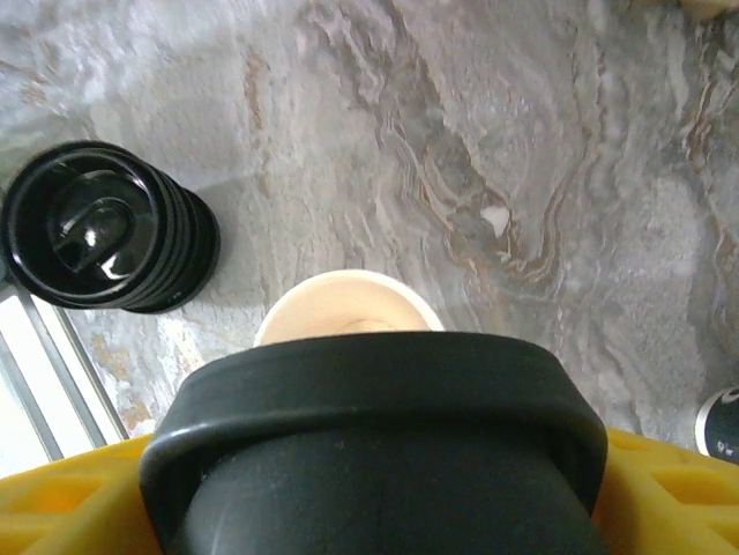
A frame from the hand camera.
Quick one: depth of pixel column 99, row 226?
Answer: 10.0 in
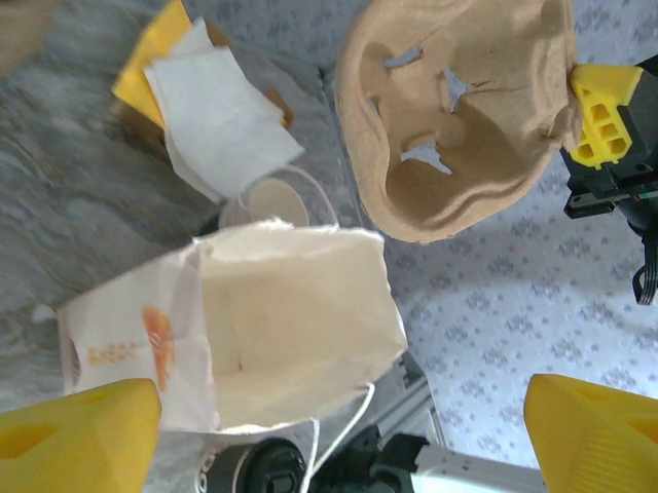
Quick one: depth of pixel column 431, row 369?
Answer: 34.9 in
